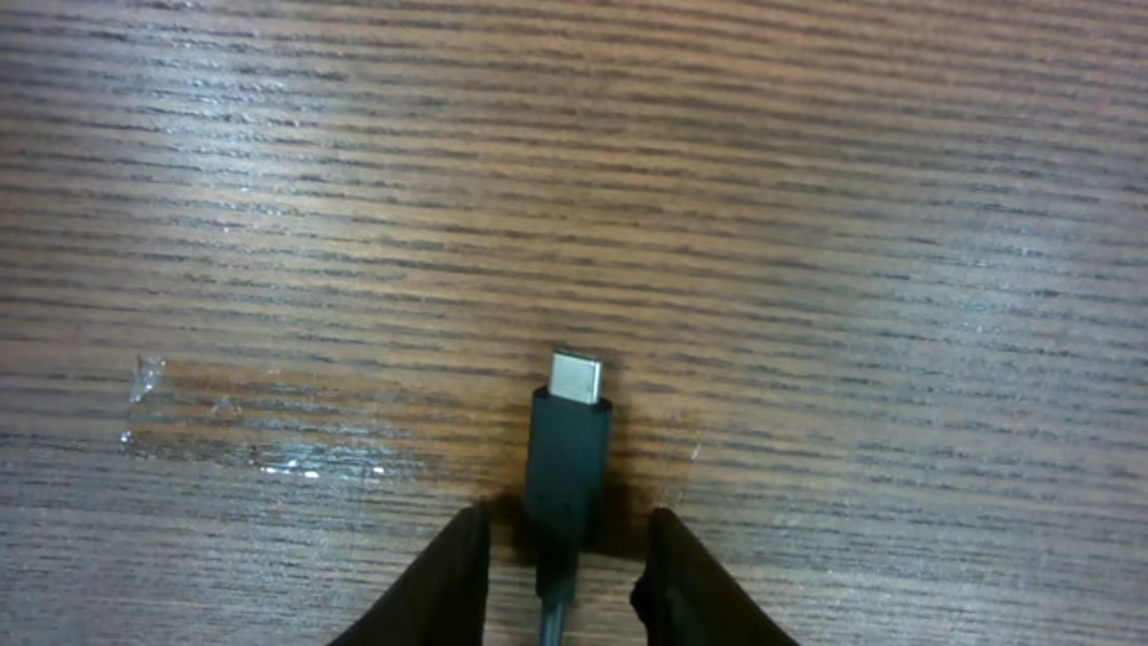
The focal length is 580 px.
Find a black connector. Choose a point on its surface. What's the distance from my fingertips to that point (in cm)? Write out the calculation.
Where the fingertips would meet: pixel (567, 535), depth ≈ 9.5 cm
Black connector: pixel (571, 411), depth ≈ 8.8 cm
Forward = object depth - fingertip depth = 8.8 - 9.5 = -0.7 cm
Right of the fingertips ≈ 0.1 cm
Down from the fingertips ≈ -2.1 cm
Distance = √(forward² + right² + down²) = √((-0.7)² + 0.1² + (-2.1)²) = 2.2 cm
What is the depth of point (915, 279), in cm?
8.9
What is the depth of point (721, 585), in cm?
6.7
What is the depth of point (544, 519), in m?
0.091
